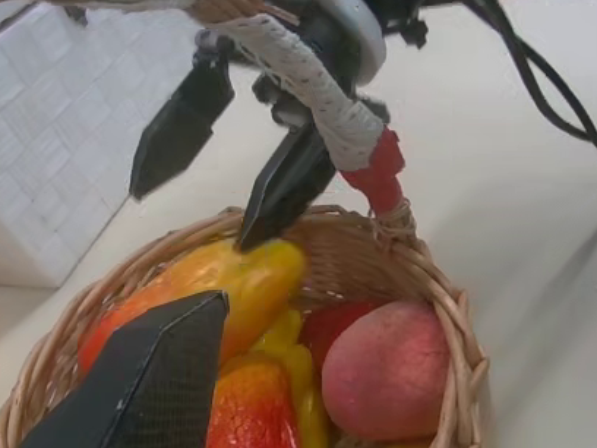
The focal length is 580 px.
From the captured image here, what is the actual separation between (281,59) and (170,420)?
0.394 ft

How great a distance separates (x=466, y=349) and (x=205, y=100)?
0.166 meters

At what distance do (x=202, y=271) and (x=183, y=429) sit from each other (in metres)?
0.194

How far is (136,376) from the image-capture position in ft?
0.225

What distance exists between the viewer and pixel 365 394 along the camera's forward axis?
0.234 meters

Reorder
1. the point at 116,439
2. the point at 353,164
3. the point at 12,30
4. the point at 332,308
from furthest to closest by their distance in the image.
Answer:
1. the point at 12,30
2. the point at 332,308
3. the point at 353,164
4. the point at 116,439

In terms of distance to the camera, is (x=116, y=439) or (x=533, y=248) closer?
(x=116, y=439)

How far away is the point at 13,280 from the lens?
0.487 metres

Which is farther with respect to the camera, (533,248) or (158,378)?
(533,248)

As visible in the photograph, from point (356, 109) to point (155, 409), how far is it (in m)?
0.143

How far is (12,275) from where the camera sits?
484 mm

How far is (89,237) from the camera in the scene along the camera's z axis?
1.631 feet

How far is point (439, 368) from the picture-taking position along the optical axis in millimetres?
218

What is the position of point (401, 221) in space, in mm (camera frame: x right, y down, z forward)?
(45, -1, 246)

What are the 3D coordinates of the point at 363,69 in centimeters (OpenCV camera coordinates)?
(2.8, -6.4, 24.4)

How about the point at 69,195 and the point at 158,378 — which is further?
the point at 69,195

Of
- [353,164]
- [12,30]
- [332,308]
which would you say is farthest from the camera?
[12,30]

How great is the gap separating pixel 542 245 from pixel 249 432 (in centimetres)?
22.4

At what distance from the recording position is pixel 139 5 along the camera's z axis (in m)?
0.146

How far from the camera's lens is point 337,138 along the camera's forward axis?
0.198m

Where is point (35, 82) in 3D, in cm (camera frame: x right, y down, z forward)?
(-18.8, -10.1, 44.1)

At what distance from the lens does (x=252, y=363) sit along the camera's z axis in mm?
260

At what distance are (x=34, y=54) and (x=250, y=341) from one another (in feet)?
0.965
